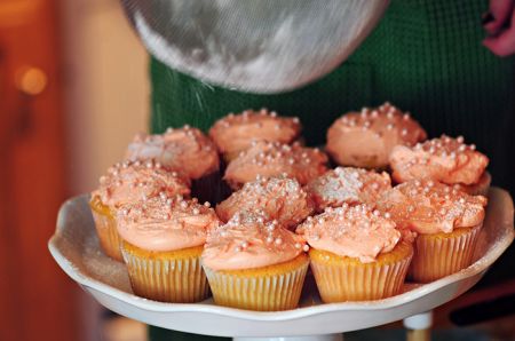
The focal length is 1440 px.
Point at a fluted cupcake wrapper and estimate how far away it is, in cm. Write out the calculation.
Position in the image: (358, 279)
Edge pixels: (316, 282), (405, 276)
Size in pixels = √((405 − 316)² + (282 − 276)²) = 89 px
Actual size ≈ 5.8 cm
Distance from the camera = focal length × actual size ÷ size in pixels = 1440 × 5.8 ÷ 89 = 93.8 cm
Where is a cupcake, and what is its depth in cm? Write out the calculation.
Position in the image: (356, 254)
Edge pixels: (301, 224), (403, 280)
Size in pixels = √((403 − 301)² + (280 − 224)²) = 116 px
Actual size ≈ 7.5 cm
Distance from the camera = focal length × actual size ÷ size in pixels = 1440 × 7.5 ÷ 116 = 93.1 cm
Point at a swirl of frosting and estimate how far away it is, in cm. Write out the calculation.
Position in the image: (432, 207)
Edge pixels: (378, 201), (483, 212)
Size in pixels = √((483 − 378)² + (212 − 201)²) = 106 px
Actual size ≈ 7.2 cm
Distance from the camera = focal length × actual size ÷ size in pixels = 1440 × 7.2 ÷ 106 = 97.8 cm
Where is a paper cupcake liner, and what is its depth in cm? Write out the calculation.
Position in the image: (259, 288)
Edge pixels: (211, 290), (301, 287)
Size in pixels = √((301 − 211)² + (290 − 287)²) = 90 px
Actual size ≈ 5.8 cm
Distance from the camera = focal length × actual size ÷ size in pixels = 1440 × 5.8 ÷ 90 = 92.8 cm
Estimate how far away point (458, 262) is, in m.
0.98
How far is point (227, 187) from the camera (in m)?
1.08
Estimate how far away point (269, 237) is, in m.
0.92
